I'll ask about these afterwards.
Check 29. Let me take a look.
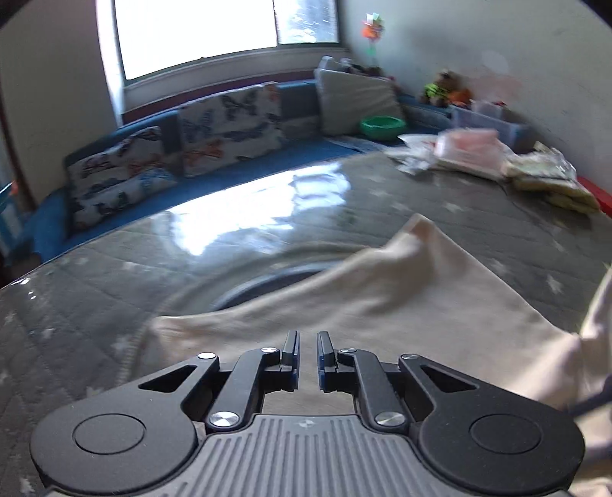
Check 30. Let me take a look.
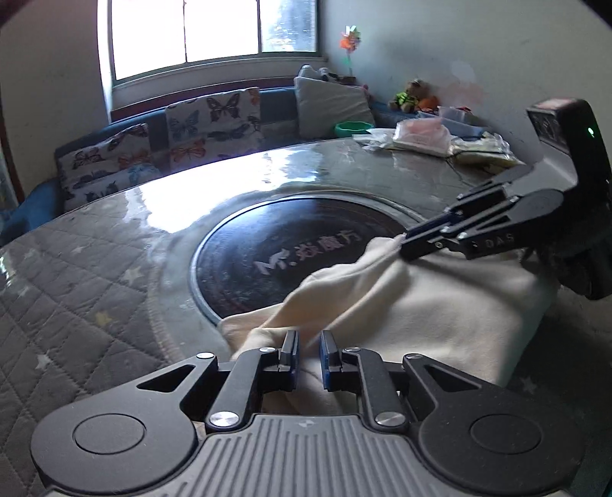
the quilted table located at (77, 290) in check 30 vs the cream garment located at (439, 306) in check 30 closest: the cream garment
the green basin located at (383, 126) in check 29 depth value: 1567 mm
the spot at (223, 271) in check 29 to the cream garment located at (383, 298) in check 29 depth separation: 47 mm
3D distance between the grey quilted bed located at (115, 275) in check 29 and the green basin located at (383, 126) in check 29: 1705 mm
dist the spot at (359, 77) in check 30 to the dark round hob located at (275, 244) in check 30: 2556 mm
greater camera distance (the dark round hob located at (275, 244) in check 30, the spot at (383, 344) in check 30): the dark round hob located at (275, 244) in check 30
